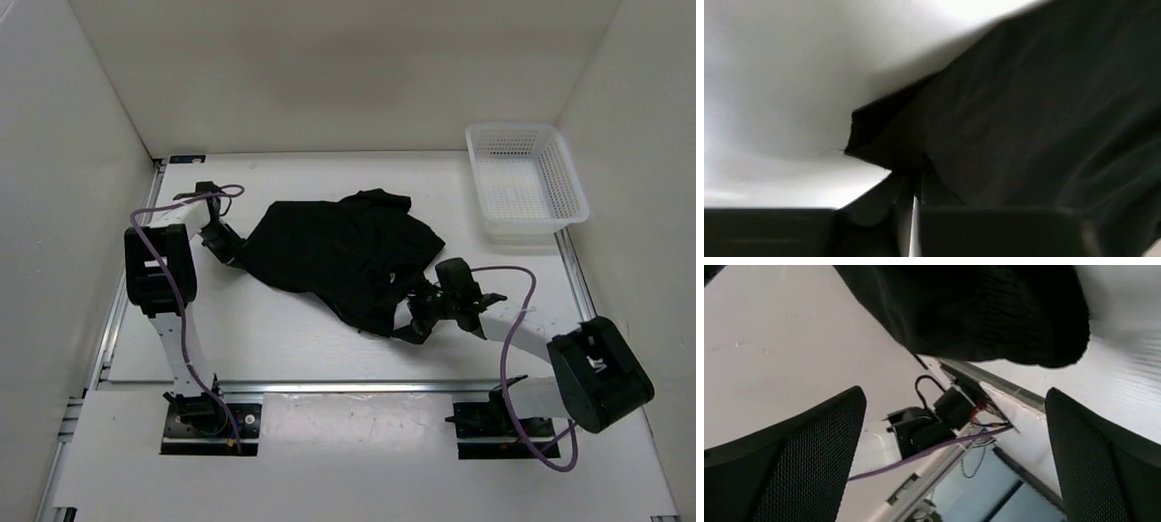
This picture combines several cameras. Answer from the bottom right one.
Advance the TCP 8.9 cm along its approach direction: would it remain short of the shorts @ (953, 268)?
No.
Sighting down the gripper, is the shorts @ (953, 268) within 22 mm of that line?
No.
